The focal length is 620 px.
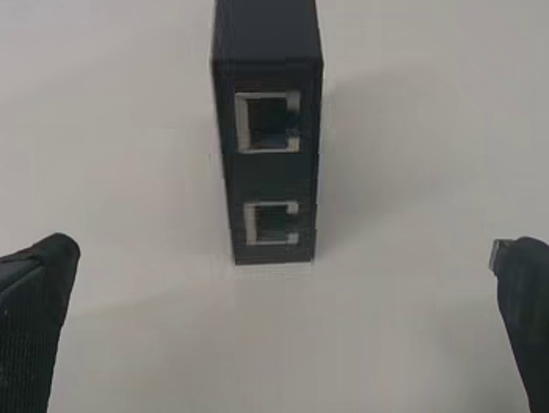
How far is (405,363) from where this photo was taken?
11.4 cm

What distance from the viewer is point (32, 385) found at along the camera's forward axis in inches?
3.10

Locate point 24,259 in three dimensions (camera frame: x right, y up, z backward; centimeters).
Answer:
(-3.5, -0.7, -8.4)

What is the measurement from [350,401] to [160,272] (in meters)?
0.049

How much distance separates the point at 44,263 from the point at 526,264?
69 millimetres

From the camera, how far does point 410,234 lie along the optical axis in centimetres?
13.6

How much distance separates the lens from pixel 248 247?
0.134m

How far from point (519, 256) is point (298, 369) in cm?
4.5

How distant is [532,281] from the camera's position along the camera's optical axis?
0.292ft

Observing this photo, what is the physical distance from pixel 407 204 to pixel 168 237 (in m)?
0.054

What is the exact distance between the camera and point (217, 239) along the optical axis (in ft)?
0.458

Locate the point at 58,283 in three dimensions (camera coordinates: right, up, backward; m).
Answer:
(-0.032, -0.012, -0.091)

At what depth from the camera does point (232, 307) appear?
12.7 centimetres

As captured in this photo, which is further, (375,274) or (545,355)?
(375,274)

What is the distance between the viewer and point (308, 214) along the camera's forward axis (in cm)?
12.8

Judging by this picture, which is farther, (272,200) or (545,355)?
(272,200)

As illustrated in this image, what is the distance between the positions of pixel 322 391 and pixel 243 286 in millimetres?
29

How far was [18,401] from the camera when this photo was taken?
74 mm

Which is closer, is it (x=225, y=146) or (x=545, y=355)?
(x=545, y=355)

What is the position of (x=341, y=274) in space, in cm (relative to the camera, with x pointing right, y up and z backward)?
(1.4, -1.4, -13.1)
